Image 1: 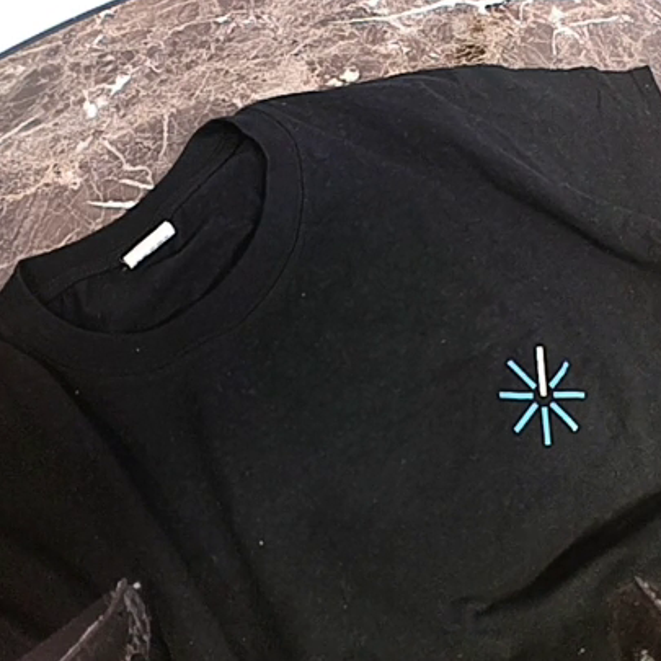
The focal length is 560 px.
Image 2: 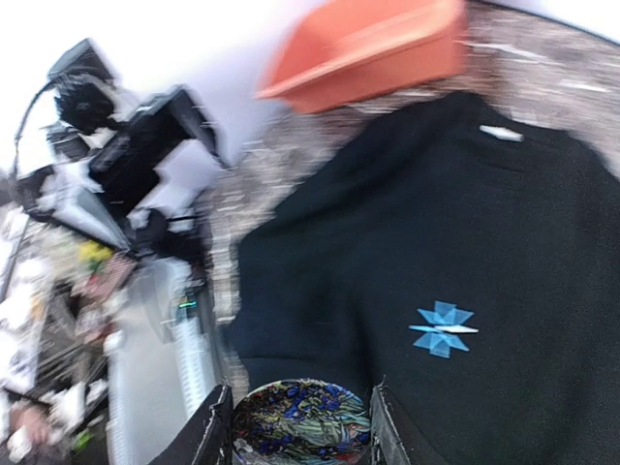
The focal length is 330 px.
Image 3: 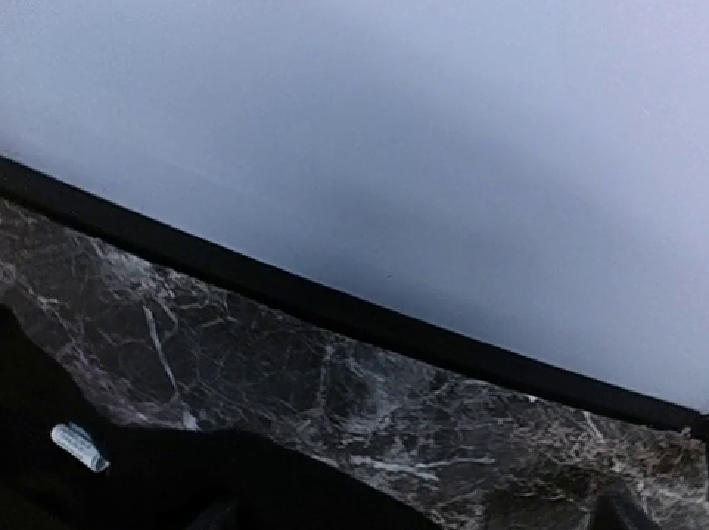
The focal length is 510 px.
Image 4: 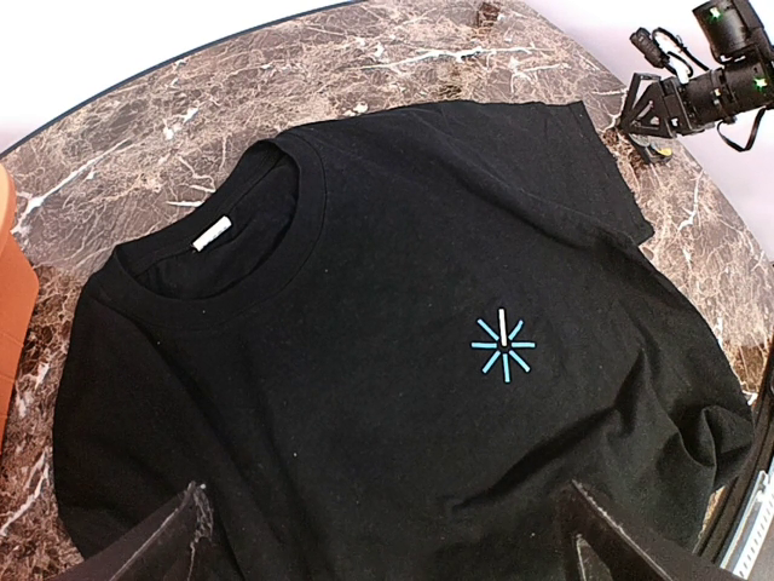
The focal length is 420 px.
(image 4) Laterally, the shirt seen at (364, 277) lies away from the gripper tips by 1.2 cm to the left.
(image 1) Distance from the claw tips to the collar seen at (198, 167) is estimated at 27.4 cm.
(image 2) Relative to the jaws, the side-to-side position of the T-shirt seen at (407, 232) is 12.0 cm to the right.
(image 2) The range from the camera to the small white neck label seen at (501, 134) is 32.2 cm.
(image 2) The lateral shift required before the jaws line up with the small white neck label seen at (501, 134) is 22.9 cm to the right.
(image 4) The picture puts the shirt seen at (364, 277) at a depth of 29.0 cm.
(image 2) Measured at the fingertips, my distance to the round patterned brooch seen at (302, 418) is 0.7 cm.
